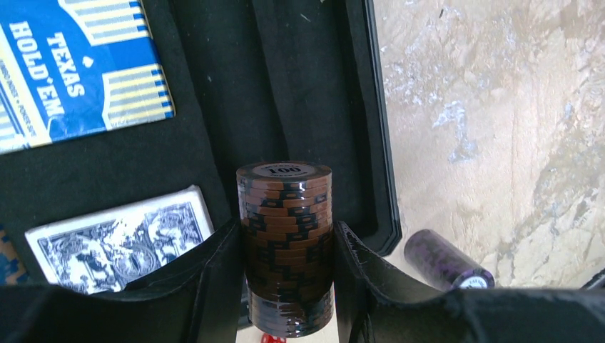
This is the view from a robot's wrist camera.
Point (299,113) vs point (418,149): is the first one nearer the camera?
Yes
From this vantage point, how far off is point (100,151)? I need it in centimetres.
Roughly 16.2 centimetres
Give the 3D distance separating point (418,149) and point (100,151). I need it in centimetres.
Roughly 23.0 centimetres
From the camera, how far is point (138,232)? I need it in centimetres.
Roughly 17.2 centimetres
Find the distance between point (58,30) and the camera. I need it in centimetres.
Roughly 14.0 centimetres
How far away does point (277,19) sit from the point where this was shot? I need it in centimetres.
Roughly 18.5 centimetres
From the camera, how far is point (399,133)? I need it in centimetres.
Roughly 25.6 centimetres
